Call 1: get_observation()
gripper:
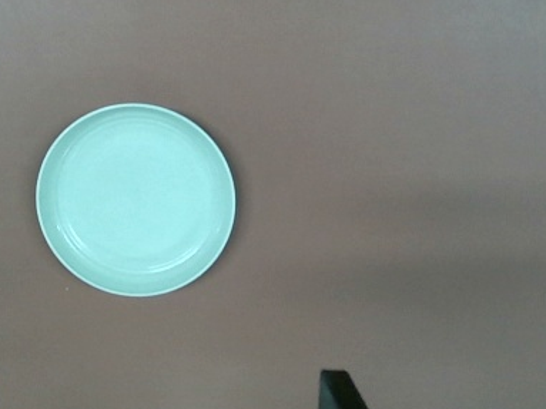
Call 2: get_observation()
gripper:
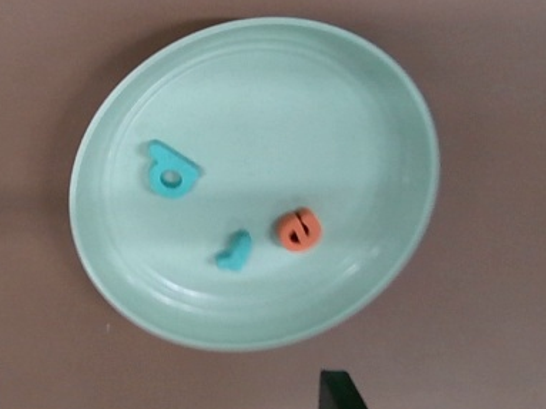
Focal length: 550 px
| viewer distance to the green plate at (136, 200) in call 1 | 22 in |
